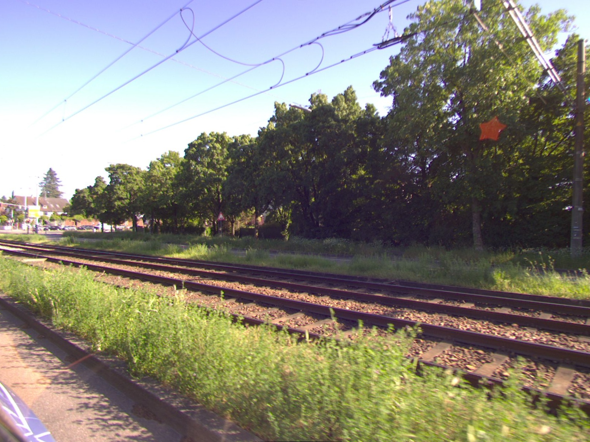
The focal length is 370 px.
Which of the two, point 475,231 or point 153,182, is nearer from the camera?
point 475,231

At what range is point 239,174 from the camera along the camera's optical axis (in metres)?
35.1

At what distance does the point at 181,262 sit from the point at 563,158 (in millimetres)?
21559

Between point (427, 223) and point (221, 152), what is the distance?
26462 millimetres

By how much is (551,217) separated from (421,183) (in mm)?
7904

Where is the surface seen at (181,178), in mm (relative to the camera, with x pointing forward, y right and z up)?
(42683, -13064, 4802)

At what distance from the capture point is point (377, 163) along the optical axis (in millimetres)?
25052

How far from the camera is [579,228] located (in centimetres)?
1804

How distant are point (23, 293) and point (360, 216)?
2422cm

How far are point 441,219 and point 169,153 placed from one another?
130 feet

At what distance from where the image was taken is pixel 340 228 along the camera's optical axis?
3009cm

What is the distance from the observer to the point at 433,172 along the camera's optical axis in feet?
80.2

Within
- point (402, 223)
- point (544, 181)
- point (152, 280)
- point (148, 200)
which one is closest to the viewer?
point (152, 280)

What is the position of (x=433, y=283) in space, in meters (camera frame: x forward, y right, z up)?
(9.37, 3.56, -1.55)

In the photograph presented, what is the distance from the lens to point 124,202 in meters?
66.1

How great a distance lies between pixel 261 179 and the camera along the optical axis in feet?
106

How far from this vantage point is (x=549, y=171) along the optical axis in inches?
827

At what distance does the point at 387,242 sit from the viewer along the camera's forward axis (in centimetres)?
2736

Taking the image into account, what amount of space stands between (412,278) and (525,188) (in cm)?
1517

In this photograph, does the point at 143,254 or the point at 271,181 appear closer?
the point at 143,254

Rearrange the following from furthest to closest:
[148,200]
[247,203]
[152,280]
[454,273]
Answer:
[148,200]
[247,203]
[152,280]
[454,273]

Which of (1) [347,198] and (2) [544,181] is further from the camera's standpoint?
(1) [347,198]

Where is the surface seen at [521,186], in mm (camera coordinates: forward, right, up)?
(20588, 12909, 1896)
